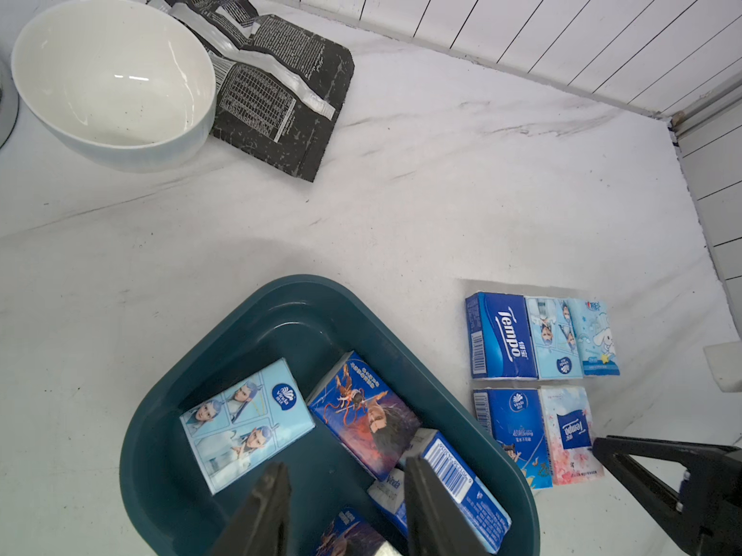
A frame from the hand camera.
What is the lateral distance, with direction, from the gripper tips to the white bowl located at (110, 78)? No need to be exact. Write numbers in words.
Left eighteen centimetres.

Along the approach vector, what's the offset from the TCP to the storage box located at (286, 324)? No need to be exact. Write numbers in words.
Sixteen centimetres.

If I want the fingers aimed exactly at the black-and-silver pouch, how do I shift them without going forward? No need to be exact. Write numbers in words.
Left five centimetres; up ten centimetres.

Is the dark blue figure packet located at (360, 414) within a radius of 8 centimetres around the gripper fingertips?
No.

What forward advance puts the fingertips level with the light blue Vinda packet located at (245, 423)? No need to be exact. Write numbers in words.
Nine centimetres.

